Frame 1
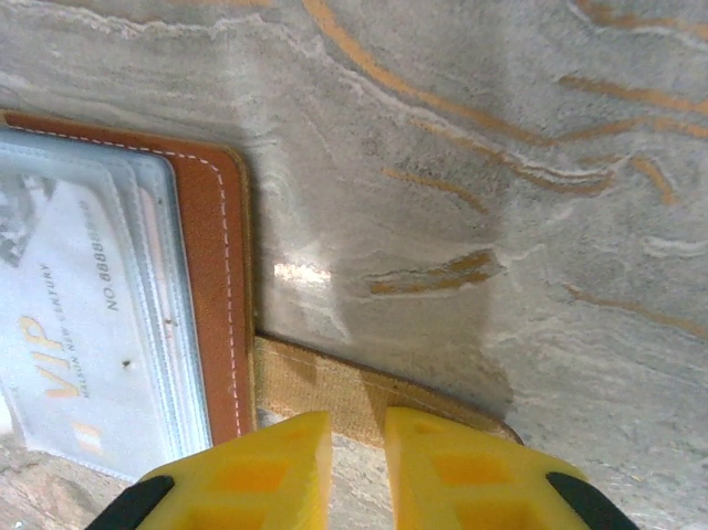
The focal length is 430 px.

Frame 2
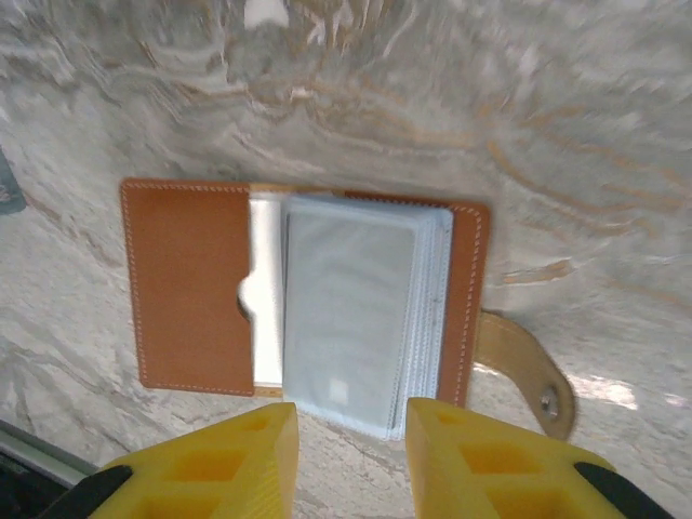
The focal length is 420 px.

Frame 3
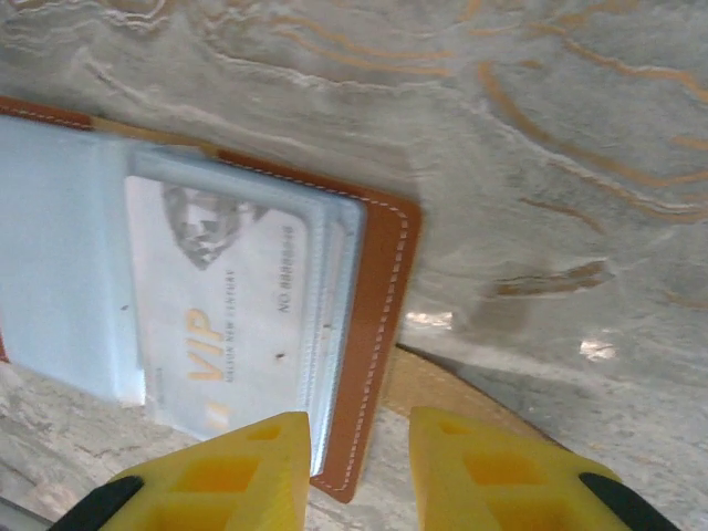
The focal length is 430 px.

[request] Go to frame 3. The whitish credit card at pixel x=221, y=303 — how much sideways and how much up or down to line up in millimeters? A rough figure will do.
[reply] 39 mm left; 10 mm up.
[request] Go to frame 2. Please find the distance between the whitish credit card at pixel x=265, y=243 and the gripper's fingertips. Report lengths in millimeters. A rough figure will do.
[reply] 106 mm.
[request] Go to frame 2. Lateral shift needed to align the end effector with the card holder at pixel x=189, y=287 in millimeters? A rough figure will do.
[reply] 73 mm left.
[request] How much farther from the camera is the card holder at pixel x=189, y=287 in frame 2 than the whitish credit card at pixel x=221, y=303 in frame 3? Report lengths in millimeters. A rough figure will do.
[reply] 71 mm.
